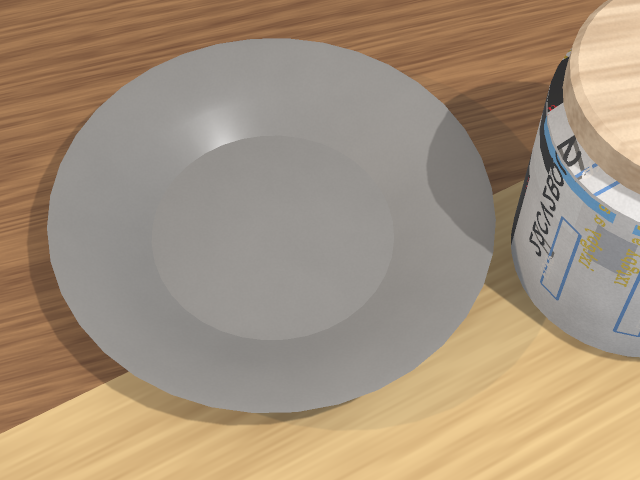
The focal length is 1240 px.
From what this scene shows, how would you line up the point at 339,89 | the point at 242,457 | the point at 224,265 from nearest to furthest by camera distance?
the point at 242,457 < the point at 224,265 < the point at 339,89

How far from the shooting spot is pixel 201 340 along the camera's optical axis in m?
0.40

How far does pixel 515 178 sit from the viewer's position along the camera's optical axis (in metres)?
0.44

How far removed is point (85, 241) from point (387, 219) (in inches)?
4.04

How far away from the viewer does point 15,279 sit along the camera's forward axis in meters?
0.42

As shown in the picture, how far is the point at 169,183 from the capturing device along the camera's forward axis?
43.5cm

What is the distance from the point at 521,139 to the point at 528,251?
6.8 cm

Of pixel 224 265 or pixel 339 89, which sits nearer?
pixel 224 265

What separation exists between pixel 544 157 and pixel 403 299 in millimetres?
70

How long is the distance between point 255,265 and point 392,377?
6.7cm

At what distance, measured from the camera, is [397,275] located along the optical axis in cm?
41.4

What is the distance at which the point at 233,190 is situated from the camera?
0.43 m

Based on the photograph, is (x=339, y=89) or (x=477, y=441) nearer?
(x=477, y=441)

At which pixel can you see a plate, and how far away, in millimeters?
(271, 225), 427 millimeters

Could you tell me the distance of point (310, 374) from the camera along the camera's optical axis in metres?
0.39

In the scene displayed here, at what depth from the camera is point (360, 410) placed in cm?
39.5

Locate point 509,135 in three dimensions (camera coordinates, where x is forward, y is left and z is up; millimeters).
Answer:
(454, -69, 38)

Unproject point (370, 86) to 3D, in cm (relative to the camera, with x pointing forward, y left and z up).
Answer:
(44.5, -1.8, 5.5)
